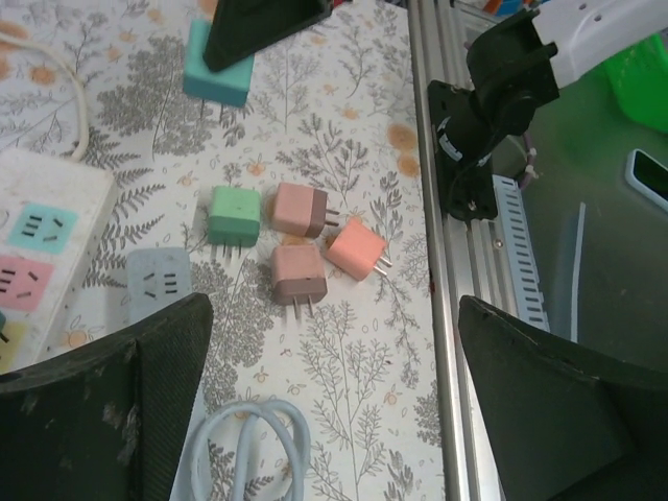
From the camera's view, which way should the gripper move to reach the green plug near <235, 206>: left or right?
left
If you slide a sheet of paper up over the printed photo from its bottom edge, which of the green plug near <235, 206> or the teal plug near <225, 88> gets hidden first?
the green plug
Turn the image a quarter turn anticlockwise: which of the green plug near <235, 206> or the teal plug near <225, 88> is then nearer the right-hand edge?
the green plug
